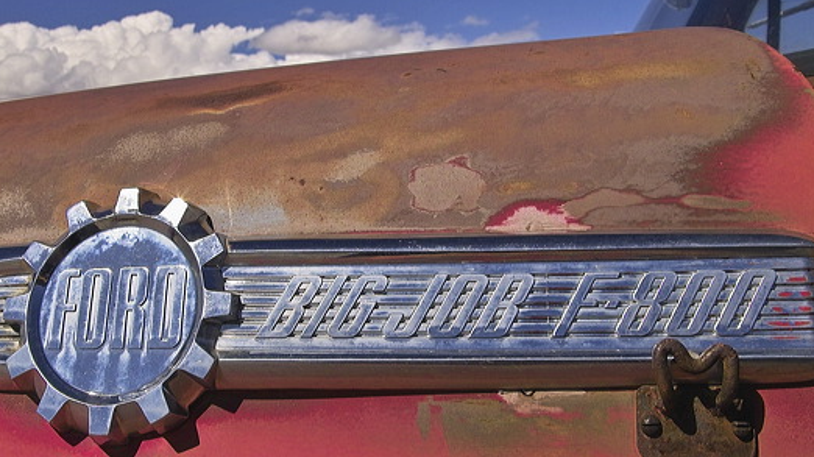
The point at <393, 387> is at a depth of 461 millimetres.
The depth of the chrome emblem at <325, 314> is 468 millimetres.
Between the gear-shaped chrome badge and the point at <47, 166>, the lens is nearest to the gear-shaped chrome badge.
Measured point to point, the gear-shaped chrome badge at <119, 320> and the point at <2, 317> are 67 millimetres apart.
Measured point to point, the metal bracket at <696, 410> and the chrome emblem at <325, 314> are 165 millimetres apart.
The camera sees the metal bracket at a depth of 438 millimetres.
